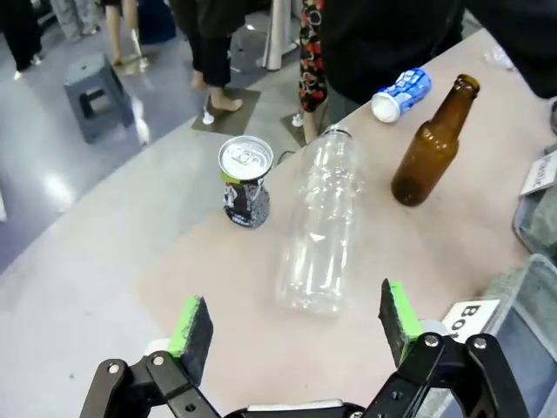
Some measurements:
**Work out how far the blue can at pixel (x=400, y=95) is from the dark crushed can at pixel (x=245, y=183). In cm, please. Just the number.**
30.2

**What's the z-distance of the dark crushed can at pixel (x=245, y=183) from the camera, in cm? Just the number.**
29.4

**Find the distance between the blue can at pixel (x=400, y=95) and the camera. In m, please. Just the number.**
0.436

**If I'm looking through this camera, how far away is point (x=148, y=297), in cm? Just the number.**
33.1

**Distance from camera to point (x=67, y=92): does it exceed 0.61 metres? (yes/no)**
Yes

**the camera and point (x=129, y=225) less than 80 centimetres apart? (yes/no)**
No

